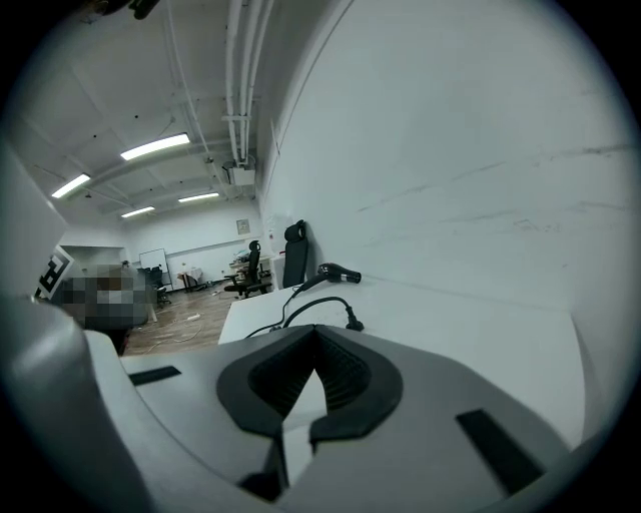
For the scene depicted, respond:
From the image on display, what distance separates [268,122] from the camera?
6.236 feet

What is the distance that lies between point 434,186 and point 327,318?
468 millimetres

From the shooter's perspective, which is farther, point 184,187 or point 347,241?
point 184,187

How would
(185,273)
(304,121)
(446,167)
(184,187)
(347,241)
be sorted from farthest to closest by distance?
(185,273), (184,187), (304,121), (347,241), (446,167)

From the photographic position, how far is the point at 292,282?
1.272m

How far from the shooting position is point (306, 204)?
47.00 inches

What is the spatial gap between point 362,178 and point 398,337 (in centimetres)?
58.8

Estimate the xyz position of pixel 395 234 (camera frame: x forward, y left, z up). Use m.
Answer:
(0.507, -0.275, 0.064)

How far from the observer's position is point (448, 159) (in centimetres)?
28.4

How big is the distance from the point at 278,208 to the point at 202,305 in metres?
2.852

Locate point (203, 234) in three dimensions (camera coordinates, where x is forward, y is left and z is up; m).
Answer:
(4.360, 3.827, 0.598)

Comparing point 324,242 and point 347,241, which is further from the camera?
point 324,242

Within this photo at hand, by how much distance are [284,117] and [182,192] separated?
448.3 centimetres

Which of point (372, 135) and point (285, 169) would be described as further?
point (285, 169)

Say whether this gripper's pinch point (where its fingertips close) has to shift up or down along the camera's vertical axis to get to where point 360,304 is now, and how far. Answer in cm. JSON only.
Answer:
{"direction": "down", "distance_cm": 10.1}

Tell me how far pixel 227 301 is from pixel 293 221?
2611mm

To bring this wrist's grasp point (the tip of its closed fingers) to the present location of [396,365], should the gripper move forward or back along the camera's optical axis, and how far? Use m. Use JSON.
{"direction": "back", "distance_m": 0.058}

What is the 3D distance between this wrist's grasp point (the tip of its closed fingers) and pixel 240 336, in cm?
36.3

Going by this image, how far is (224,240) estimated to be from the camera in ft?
15.024

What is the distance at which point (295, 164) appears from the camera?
1252mm

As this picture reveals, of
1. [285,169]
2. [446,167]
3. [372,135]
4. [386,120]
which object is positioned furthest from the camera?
[285,169]

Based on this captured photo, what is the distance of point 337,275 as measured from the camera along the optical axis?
0.665 m

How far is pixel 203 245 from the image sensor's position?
4.373 m

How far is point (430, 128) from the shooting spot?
291 millimetres

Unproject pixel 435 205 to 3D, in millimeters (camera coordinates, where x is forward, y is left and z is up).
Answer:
(354, -328, 132)

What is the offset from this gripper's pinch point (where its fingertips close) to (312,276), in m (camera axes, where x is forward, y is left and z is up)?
(1.278, 0.042, -0.161)

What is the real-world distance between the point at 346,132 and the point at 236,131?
2.390m
